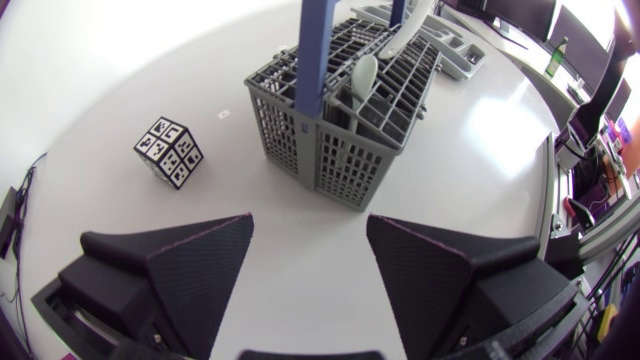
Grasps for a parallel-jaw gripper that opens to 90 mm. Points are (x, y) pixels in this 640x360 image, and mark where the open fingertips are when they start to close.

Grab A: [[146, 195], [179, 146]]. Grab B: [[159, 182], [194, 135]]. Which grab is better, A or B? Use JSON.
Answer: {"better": "B", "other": "finger_hits_object"}

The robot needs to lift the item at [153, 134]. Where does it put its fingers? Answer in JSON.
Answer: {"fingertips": [[144, 172], [195, 135]]}

